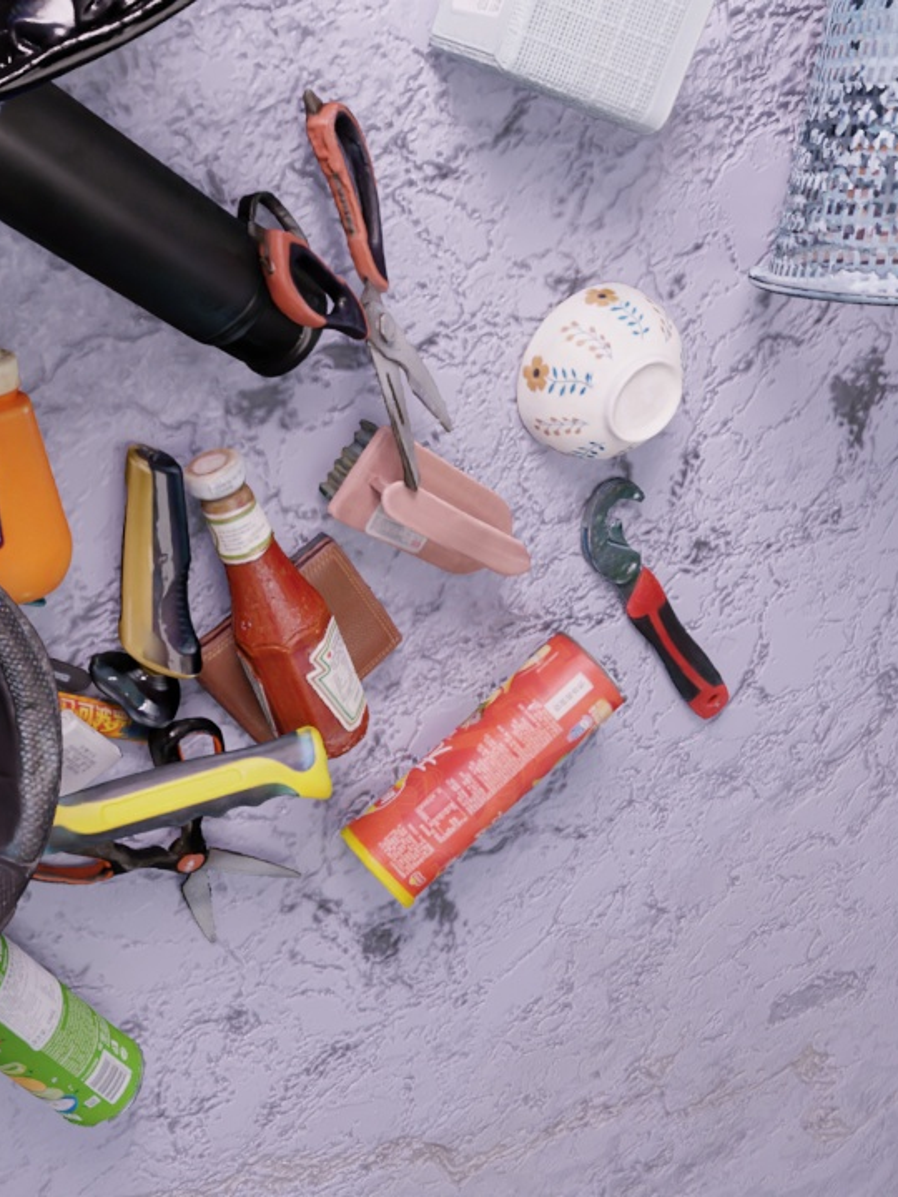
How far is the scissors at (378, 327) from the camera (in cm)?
82.1
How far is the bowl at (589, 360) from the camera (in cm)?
96.2
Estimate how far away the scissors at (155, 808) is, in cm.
98.8
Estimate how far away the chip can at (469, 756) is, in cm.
107.2
